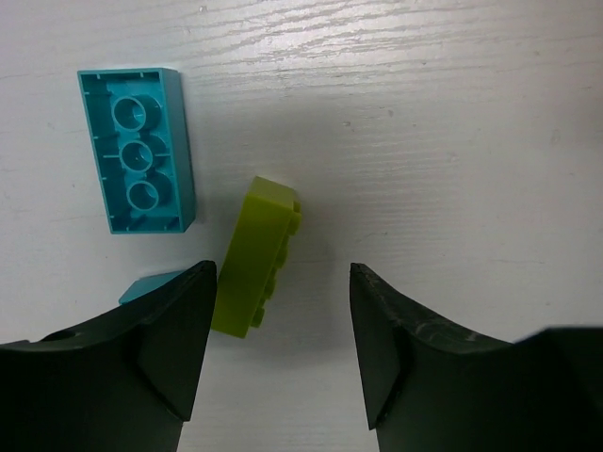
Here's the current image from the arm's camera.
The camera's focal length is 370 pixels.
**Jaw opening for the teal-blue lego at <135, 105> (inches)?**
About 1.4in

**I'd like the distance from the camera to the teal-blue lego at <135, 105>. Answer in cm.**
About 14.3cm

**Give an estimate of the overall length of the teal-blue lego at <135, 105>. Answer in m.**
About 0.063m

